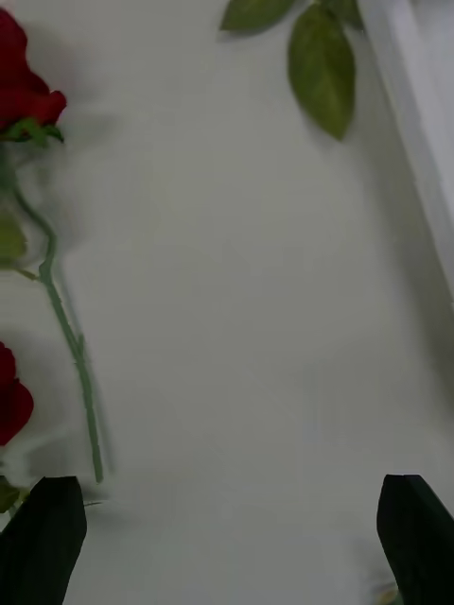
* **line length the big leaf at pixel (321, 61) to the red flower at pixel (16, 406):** 0.296 meters
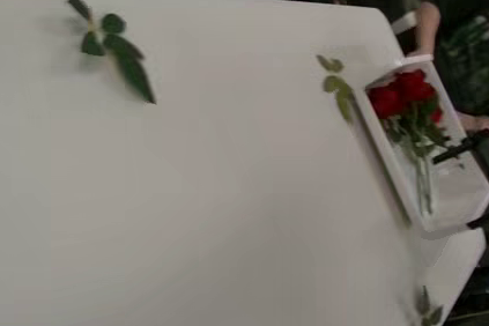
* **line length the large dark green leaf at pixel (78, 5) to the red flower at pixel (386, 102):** 0.652 meters
